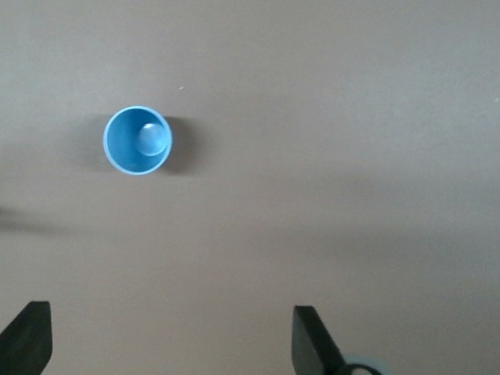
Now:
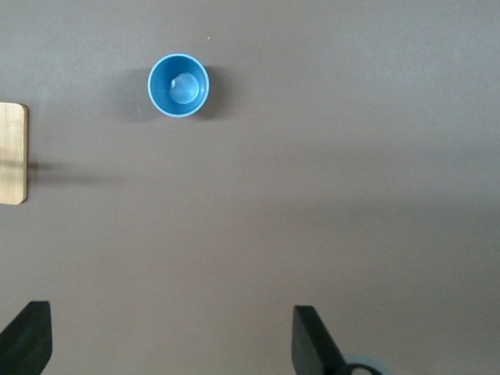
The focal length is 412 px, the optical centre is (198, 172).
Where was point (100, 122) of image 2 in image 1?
[59, 168]
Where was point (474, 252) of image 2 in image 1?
[458, 338]
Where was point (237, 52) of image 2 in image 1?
[211, 104]
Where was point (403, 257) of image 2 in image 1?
[380, 338]
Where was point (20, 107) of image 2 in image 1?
out of view
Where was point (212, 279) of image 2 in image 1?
[170, 347]
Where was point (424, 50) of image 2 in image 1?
[411, 116]
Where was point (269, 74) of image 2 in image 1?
[244, 130]
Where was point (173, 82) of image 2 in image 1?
[140, 131]
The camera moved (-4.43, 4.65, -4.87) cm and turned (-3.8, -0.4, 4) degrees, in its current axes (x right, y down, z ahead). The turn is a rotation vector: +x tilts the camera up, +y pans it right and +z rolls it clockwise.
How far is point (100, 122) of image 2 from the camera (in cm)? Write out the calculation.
Match in image 1: (59, 168)
Lens distortion: small
Without the rotation = (59, 168) rotated by (3.8, 0.4, -4) degrees = (61, 150)
Shift in x = 61 - 100 = -39 px
Pixels from centre = 61 - 198 = -137 px
Depth = (focal length * move right - pixels from centre * move ahead) / shift = (412 * (-4.43) - (-137) * (-4.87)) / (-39) = (-1825.16 - 667.19) / (-39) = -2492.35 / (-39) = 63.9 cm
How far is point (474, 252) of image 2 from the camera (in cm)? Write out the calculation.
Match in image 1: (458, 338)
Lens distortion: small
Without the rotation = (458, 338) rotated by (3.8, 0.4, -4) degrees = (466, 290)
Shift in y = 290 - 252 = 38 px
Pixels from centre = 290 - 172 = 118 px
Depth = (focal length * move down - pixels from centre * move ahead) / shift = (412 * 4.65 - 118 * (-4.87)) / 38 = (1915.8 - (-574.66)) / 38 = 2490.46 / 38 = 65.5 cm
